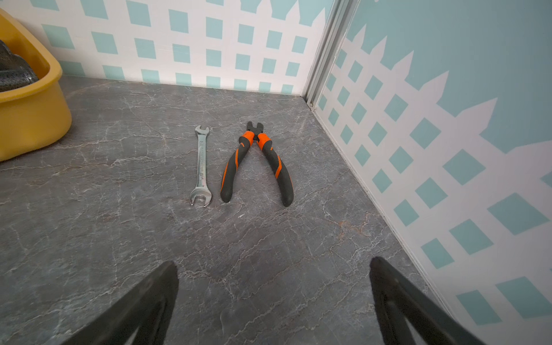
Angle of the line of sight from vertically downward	45 deg
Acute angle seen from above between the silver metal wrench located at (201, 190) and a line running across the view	76 deg
